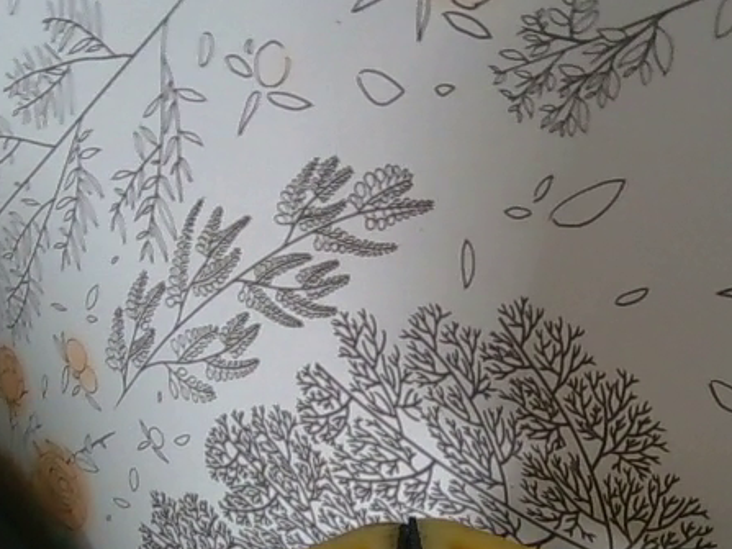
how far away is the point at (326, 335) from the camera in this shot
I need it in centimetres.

12.1

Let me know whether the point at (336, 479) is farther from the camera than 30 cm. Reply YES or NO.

NO

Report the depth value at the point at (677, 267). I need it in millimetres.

81

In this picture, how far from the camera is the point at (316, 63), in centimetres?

11.1

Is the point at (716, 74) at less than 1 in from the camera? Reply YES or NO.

NO

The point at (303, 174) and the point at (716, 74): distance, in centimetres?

6.8

